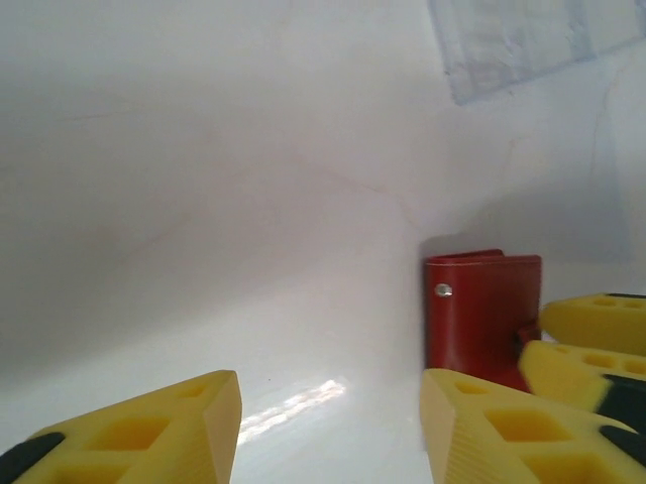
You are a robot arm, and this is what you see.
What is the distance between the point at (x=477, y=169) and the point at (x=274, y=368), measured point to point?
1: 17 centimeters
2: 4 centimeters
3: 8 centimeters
1
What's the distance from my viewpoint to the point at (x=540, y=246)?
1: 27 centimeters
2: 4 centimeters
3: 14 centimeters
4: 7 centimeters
1
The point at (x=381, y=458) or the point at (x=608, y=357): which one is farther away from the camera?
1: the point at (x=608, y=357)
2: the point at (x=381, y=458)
2
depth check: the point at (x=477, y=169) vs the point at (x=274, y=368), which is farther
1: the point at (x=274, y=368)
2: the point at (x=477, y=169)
2
